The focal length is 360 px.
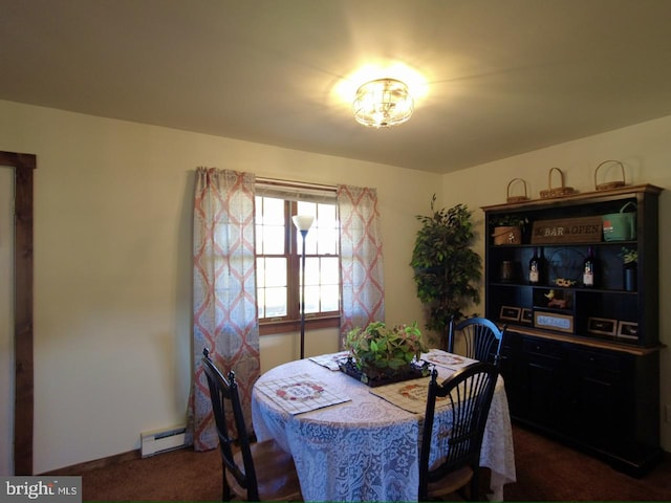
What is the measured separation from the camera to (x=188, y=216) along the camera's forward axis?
2791mm

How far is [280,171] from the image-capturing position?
320cm

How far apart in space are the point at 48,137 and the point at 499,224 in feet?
11.8

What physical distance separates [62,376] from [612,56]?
365 cm

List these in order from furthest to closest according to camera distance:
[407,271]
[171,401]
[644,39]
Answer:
[407,271], [171,401], [644,39]

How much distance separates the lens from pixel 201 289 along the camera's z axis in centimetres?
272

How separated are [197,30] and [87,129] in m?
1.43

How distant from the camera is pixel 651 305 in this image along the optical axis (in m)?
2.50

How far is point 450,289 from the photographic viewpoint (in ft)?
12.3

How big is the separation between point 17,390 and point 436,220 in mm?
3711

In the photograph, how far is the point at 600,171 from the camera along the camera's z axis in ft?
9.44

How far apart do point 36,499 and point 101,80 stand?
2.19 metres

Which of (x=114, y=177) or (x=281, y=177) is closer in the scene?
(x=114, y=177)

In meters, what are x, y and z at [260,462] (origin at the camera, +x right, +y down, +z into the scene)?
(-0.37, 1.03, 1.75)

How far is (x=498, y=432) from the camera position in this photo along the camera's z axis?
1836mm

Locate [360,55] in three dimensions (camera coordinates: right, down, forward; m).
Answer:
(0.12, -0.95, 1.74)

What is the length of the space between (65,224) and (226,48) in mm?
1651

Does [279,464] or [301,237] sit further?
[301,237]

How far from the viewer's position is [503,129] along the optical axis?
2762mm

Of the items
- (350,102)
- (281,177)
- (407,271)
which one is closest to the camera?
(350,102)

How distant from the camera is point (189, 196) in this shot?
9.20 ft

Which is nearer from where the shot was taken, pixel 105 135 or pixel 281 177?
pixel 105 135

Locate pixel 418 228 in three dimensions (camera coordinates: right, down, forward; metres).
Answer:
(0.94, -0.25, 4.05)
